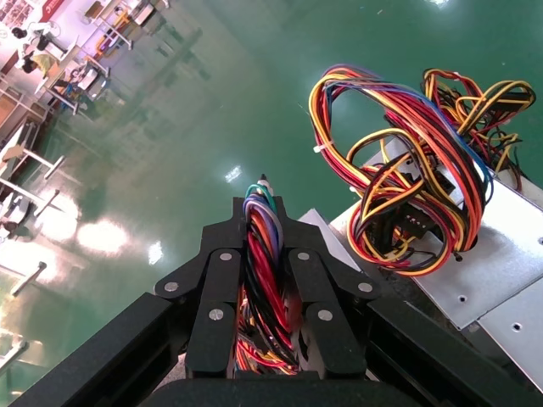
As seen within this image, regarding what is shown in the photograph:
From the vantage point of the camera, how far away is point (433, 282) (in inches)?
9.97

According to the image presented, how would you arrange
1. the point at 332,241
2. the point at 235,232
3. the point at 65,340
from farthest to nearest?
the point at 65,340, the point at 332,241, the point at 235,232

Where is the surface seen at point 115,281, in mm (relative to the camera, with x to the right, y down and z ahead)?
(-1146, 571, 2612)

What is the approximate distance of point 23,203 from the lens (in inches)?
177.89

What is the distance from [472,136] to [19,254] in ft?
15.679

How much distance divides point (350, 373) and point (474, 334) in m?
0.205

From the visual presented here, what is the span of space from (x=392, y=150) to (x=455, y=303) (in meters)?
0.106

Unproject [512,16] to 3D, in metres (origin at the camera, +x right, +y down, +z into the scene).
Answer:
(1.012, -0.793, 1.663)

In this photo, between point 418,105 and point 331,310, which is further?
point 418,105

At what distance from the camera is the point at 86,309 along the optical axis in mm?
2646

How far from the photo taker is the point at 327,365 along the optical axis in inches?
3.18

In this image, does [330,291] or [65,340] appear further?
[65,340]

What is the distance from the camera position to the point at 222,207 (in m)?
2.338

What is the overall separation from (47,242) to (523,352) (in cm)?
431.7

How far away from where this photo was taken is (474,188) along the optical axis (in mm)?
225

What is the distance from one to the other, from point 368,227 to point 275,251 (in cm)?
12.3

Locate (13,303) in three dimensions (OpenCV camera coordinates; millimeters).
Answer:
(-2530, 989, 3375)

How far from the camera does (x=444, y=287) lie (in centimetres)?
24.9

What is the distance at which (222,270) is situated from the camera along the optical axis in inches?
4.49

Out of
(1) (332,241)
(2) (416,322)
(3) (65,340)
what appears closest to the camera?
(2) (416,322)

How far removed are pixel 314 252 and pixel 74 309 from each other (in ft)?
10.326

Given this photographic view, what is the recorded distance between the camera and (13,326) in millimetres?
3142

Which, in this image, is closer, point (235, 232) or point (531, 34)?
point (235, 232)
